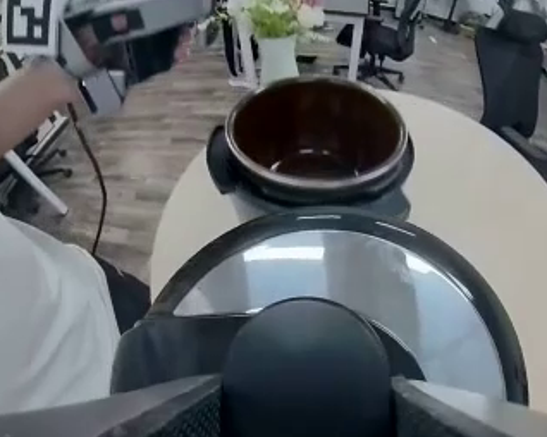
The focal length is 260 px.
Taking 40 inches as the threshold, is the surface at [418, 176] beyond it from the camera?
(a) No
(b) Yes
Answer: (a) No
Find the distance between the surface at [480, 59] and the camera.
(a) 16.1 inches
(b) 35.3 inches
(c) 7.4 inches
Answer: (b) 35.3 inches
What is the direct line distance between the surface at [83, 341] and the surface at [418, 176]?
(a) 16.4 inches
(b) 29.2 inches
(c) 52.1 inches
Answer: (b) 29.2 inches
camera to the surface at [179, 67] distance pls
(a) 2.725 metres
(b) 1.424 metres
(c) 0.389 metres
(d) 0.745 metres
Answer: (a) 2.725 metres
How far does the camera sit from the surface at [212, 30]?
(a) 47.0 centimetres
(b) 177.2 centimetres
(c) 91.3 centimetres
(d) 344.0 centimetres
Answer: (d) 344.0 centimetres
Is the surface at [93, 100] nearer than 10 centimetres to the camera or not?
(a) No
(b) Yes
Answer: (a) No
